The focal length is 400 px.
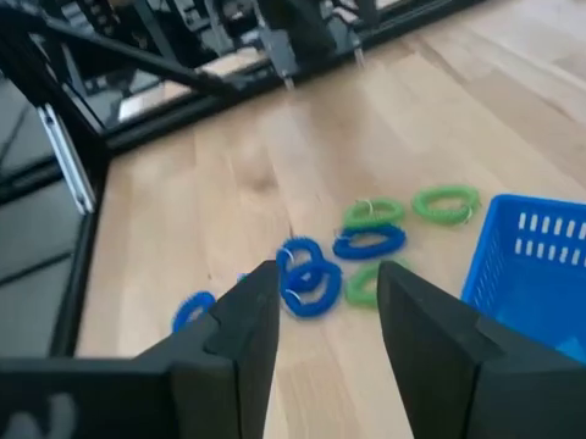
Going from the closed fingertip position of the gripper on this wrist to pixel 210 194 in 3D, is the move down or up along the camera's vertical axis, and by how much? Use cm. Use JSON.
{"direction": "up", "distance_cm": 4.7}

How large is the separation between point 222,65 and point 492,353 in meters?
0.703

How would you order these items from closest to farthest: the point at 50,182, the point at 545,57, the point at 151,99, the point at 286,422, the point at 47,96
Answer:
1. the point at 286,422
2. the point at 545,57
3. the point at 47,96
4. the point at 50,182
5. the point at 151,99

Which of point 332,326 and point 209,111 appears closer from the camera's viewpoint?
point 332,326

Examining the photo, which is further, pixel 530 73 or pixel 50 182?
pixel 50 182

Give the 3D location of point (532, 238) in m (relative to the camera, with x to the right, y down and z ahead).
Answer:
(0.166, 0.013, 0.271)

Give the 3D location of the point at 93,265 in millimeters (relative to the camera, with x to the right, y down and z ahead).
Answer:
(-225, 52, 444)

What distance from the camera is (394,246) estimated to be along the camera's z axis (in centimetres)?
32.6

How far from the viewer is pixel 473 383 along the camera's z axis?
0.060 m

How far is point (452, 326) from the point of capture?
69mm

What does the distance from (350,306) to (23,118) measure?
12.406ft

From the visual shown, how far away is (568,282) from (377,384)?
0.146 m

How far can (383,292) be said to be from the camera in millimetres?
99

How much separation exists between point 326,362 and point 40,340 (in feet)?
1.001

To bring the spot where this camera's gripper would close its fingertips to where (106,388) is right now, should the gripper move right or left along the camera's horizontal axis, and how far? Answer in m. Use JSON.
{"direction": "left", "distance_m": 0.027}

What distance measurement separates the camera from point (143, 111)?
61.5cm

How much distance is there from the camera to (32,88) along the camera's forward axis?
501 millimetres

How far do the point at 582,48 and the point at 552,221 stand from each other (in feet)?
0.939

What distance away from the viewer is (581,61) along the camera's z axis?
408 mm

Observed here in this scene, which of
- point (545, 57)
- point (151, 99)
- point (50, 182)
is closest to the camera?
point (545, 57)

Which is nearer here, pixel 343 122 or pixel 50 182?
pixel 343 122

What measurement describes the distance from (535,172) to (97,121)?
576 mm

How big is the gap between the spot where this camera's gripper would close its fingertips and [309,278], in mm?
222

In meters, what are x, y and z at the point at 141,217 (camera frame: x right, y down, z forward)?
(-0.183, -0.002, 0.475)

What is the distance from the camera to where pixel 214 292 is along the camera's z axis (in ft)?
1.189

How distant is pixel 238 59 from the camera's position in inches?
26.83

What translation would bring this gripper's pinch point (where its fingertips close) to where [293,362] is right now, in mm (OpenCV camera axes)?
(-10, 88, 182)
